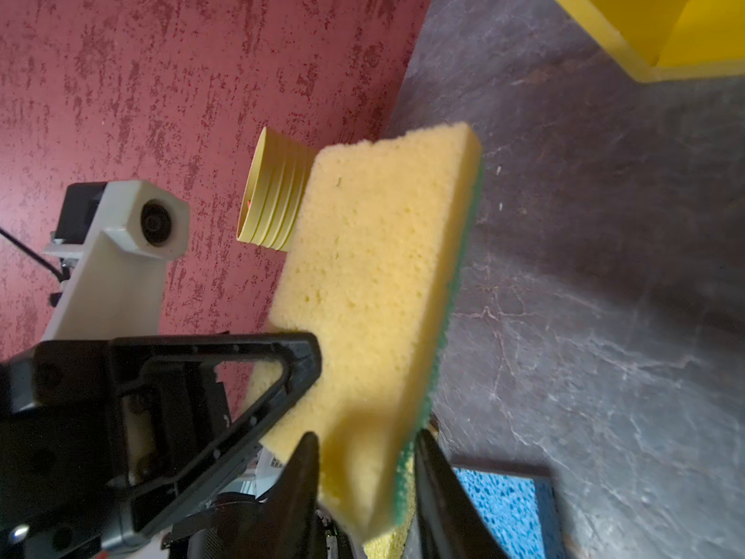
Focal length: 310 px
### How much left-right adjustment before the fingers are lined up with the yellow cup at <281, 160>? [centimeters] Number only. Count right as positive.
-7.1

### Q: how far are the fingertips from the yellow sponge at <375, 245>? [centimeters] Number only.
6.3

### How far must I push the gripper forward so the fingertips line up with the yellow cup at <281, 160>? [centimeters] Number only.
24.6

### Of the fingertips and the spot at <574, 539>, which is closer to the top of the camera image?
the fingertips

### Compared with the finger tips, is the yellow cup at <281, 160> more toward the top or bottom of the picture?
top

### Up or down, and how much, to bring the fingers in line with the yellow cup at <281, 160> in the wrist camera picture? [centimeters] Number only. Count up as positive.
4.3

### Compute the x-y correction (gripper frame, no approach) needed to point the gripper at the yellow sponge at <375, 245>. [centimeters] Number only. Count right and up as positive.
[0.6, 4.4]

